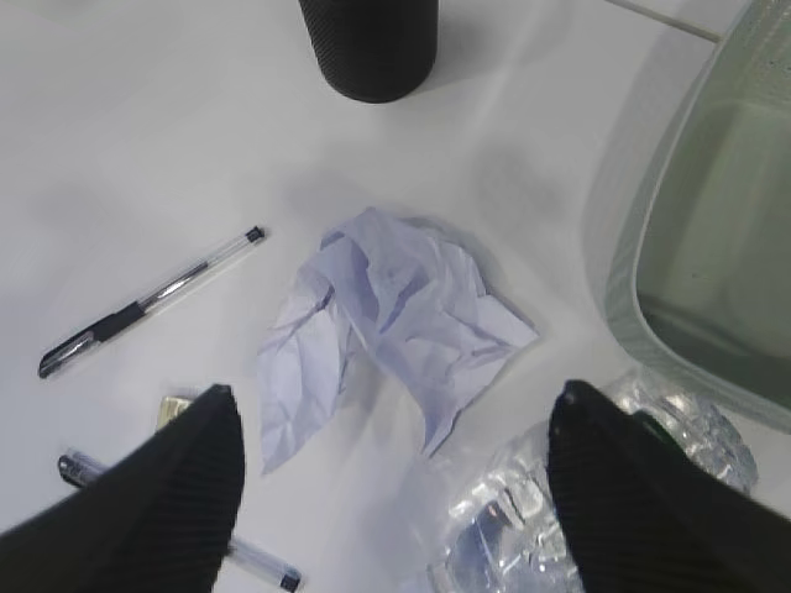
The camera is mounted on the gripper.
Of the paper seen at 397,309 and the basket seen at 691,210, which do my fingertips lie closer to? Tell me briefly. It's the paper that's closer.
